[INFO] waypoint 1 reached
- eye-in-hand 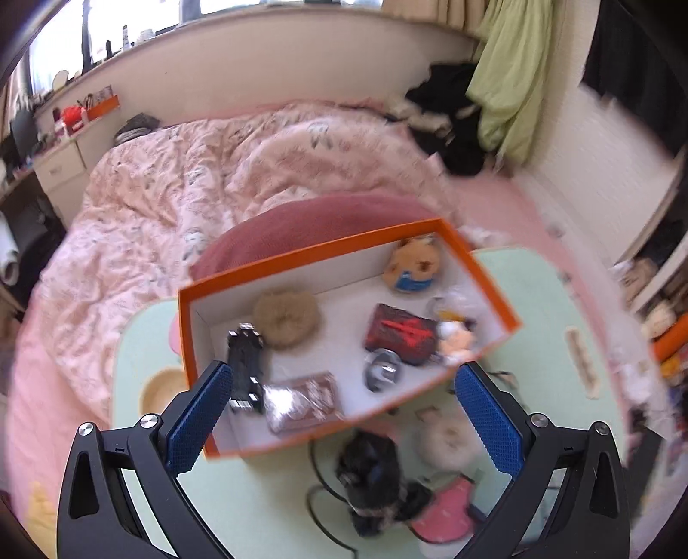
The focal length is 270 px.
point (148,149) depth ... 546 millimetres.
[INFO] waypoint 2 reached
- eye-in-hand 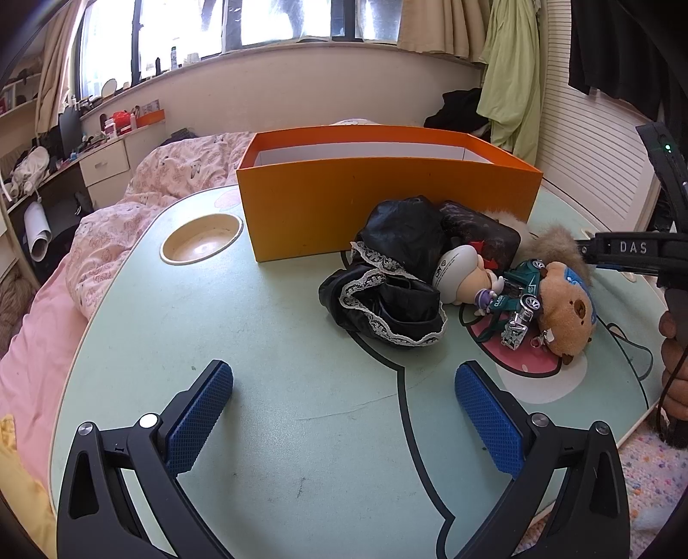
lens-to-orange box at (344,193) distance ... 151 millimetres.
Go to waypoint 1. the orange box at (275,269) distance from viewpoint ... 215 millimetres.
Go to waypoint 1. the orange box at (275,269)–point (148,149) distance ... 752 millimetres.
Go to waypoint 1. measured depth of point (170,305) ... 253 millimetres.
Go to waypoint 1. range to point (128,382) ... 197 millimetres.
